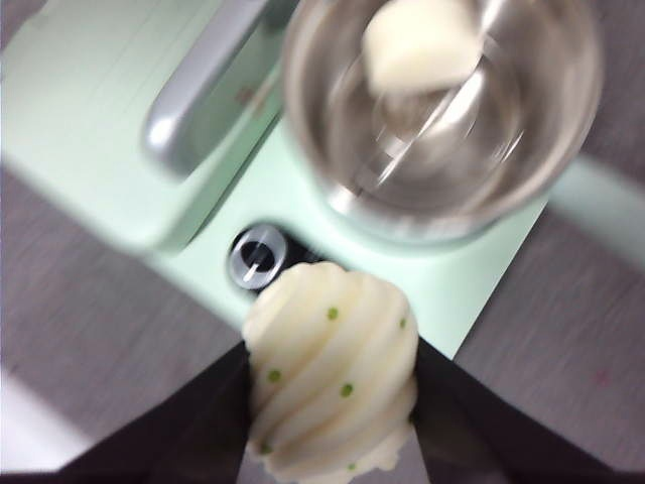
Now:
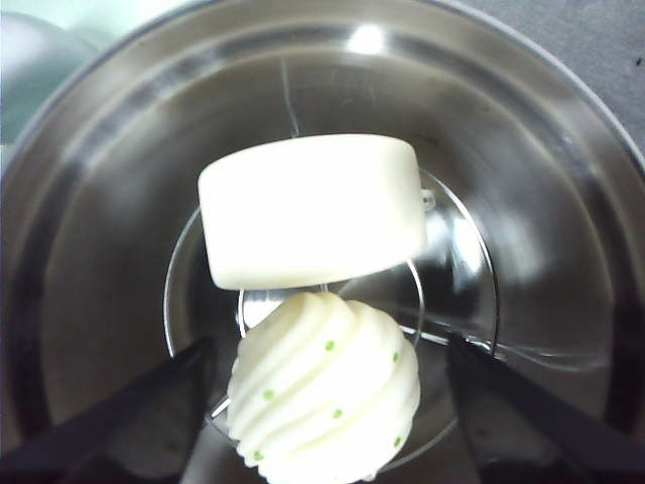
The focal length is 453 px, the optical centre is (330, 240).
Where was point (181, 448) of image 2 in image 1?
on the gripper
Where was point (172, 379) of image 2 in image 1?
on the gripper
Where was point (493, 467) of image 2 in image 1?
on the gripper
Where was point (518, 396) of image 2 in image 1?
on the gripper
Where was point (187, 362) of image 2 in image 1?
on the gripper
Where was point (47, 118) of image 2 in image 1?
out of view
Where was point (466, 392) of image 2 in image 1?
on the gripper
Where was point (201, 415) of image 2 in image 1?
on the gripper
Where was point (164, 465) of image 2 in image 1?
on the gripper
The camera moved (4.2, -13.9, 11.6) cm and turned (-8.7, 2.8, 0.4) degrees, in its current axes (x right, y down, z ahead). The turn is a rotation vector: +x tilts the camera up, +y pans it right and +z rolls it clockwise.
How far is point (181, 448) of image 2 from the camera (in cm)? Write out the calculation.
Match in image 1: it moves with the camera, so can't triangulate
Depth by eye ≈ 10.1 cm
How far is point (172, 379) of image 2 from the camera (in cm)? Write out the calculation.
Match in image 1: it moves with the camera, so can't triangulate
Depth by eye ≈ 9.5 cm
